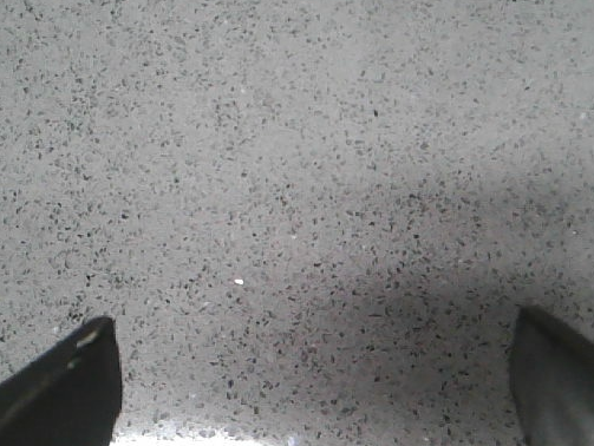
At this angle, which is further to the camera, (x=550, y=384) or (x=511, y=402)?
(x=511, y=402)

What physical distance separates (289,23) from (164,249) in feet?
0.41

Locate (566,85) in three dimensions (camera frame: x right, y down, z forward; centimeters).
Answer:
(12.5, -6.4, 26.6)

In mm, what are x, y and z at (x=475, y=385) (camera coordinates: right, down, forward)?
(73, 66, 241)

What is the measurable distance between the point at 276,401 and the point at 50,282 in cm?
11.0

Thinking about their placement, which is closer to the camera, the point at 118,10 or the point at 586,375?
the point at 586,375

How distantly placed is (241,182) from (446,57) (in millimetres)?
114

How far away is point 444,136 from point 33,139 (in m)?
0.19

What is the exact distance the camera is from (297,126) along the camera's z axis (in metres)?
0.27

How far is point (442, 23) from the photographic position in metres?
0.28

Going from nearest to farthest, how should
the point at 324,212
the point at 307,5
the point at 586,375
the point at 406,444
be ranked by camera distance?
the point at 586,375
the point at 406,444
the point at 324,212
the point at 307,5

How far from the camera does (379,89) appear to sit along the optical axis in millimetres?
270

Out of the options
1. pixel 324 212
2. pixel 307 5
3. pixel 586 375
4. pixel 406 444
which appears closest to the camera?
pixel 586 375

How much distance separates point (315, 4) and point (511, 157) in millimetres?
119

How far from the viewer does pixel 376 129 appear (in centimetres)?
26.6

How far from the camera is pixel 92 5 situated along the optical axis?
0.937ft

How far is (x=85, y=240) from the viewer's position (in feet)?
0.85

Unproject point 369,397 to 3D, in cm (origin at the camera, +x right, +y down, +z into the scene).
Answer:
(3.0, 7.1, 24.1)

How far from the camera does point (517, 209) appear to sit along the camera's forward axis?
255 mm

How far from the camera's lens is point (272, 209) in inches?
10.22

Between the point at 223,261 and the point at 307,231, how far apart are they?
0.04 meters

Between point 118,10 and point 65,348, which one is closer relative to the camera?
point 65,348

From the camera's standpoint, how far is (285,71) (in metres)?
0.27
